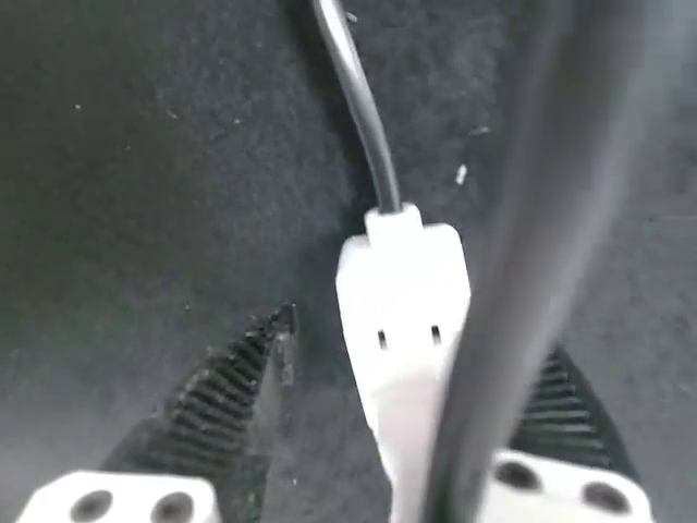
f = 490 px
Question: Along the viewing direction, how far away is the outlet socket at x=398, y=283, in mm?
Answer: Roughly 108 mm.

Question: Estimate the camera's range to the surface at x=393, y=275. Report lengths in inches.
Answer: Roughly 4.3 in.

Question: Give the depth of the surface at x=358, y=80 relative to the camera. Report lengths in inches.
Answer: Roughly 4.1 in.

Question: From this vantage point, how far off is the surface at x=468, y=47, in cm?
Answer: Roughly 10.2 cm.

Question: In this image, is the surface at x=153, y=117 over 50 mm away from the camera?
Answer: Yes.

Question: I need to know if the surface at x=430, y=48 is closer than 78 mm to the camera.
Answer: No.

